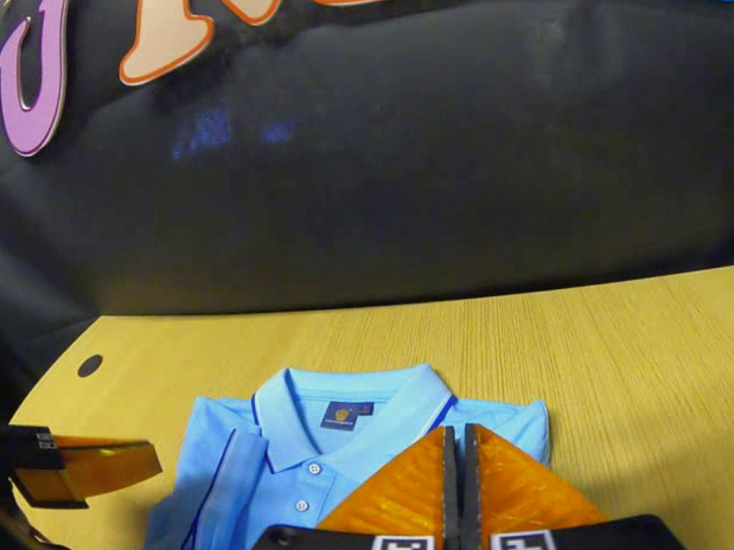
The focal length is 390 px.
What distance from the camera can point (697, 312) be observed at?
240 mm

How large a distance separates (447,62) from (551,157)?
128mm

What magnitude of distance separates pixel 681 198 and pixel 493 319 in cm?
24.1

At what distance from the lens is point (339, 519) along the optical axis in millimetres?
81

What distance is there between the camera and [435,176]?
311 mm

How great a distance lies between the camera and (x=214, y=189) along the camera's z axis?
35.2cm

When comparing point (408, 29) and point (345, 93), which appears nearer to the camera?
point (408, 29)

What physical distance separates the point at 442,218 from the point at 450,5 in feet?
0.708

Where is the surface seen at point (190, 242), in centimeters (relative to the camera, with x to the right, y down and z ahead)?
(-20.4, -3.9, 39.6)

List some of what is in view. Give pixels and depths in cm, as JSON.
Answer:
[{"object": "table", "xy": [707, 421], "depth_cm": 15.5}, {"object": "shirt", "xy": [292, 456], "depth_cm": 24.3}]

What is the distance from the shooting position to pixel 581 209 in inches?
11.94

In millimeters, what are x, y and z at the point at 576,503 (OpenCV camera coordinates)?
(51, 72, 73)

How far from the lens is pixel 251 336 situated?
408mm

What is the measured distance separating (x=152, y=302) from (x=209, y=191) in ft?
0.748

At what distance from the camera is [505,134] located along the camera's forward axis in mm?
277

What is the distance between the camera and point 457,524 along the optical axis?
75mm
